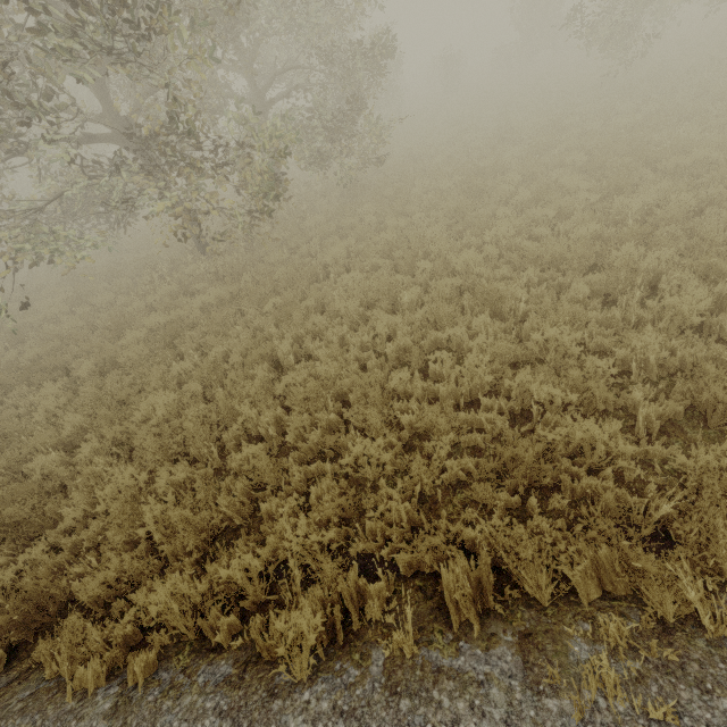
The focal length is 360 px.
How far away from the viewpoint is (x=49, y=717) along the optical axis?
316 cm

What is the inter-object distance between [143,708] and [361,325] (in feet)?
18.6

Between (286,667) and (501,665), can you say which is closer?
(501,665)

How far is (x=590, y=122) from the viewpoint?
1232 centimetres

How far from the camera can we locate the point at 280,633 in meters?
3.12

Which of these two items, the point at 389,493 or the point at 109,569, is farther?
the point at 109,569

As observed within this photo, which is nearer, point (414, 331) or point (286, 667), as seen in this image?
point (286, 667)

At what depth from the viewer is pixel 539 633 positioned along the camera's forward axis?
287cm

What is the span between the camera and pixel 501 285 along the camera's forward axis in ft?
19.5

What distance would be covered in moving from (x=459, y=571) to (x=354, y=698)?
1231 millimetres

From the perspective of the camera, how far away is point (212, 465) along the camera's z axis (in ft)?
17.9

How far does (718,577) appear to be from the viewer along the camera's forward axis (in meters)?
2.90

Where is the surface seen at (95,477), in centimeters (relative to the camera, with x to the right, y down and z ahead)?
(-390, 167, 530)

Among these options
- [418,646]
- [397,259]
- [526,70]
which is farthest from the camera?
[526,70]

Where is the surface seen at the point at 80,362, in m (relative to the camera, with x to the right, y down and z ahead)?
(-7.10, -0.01, 9.11)

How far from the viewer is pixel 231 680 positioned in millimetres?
3096

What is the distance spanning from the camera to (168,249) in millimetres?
14398

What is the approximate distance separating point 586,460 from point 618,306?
2.97 m

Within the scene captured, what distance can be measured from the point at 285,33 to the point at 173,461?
13.3 meters

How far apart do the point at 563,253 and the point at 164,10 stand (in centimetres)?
739

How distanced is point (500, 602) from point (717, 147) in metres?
11.1

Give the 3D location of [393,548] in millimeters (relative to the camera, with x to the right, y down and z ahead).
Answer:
(299, 1833, 3609)

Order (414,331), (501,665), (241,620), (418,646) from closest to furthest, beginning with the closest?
(501,665) → (418,646) → (241,620) → (414,331)
